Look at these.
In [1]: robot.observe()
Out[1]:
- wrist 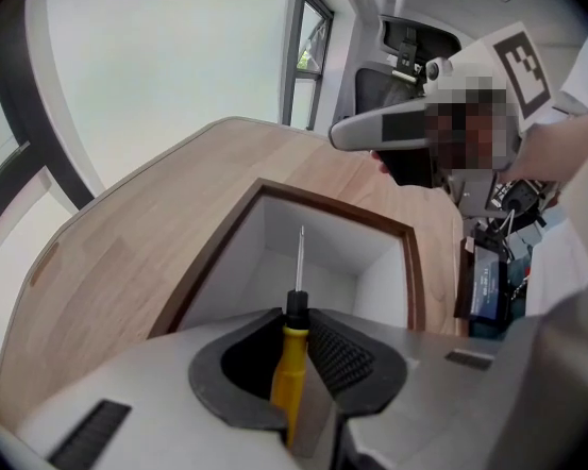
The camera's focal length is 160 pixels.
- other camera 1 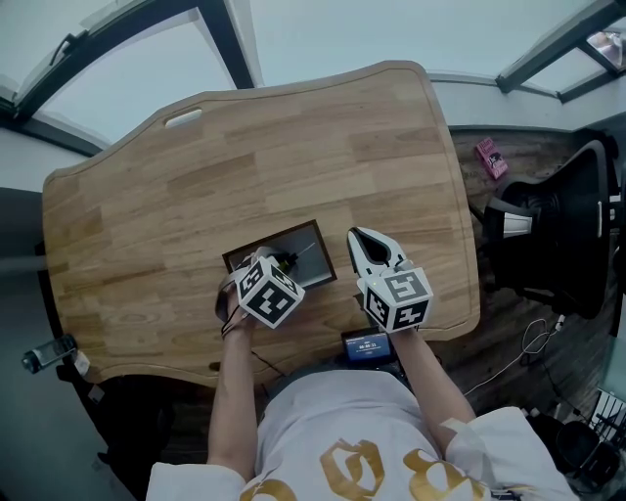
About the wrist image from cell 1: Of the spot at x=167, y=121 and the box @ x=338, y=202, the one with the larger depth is the spot at x=167, y=121.
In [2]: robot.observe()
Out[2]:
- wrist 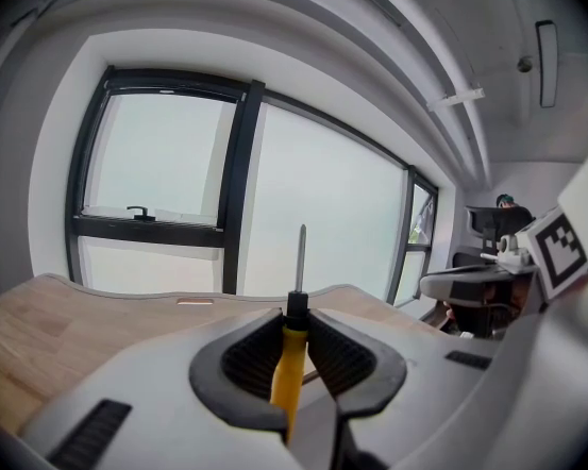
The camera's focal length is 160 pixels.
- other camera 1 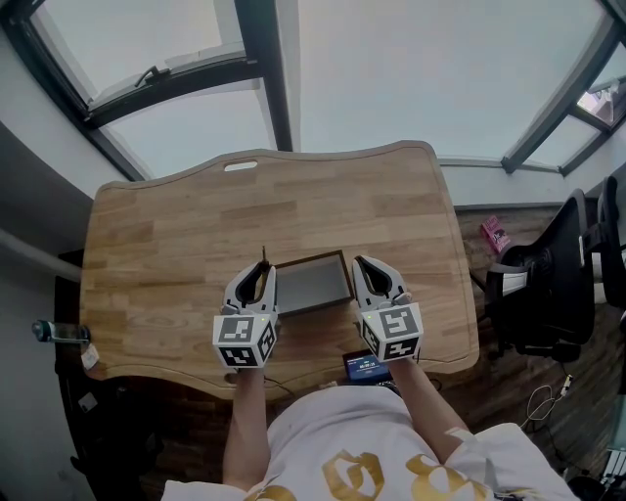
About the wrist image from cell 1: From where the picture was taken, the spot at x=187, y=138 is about 360 mm away.
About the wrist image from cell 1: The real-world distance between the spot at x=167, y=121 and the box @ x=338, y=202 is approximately 931 mm.
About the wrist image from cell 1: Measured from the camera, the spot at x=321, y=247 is 149 mm away.
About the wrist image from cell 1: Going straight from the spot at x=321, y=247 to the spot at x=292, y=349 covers 89 mm.
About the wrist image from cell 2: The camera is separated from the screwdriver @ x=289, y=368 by 93 mm.
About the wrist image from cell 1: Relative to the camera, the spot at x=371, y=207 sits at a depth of 261 mm.
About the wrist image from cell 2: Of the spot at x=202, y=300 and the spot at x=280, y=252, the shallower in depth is the spot at x=202, y=300.
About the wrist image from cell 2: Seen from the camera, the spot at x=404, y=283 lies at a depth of 1803 mm.
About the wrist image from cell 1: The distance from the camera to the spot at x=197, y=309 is 73 mm.
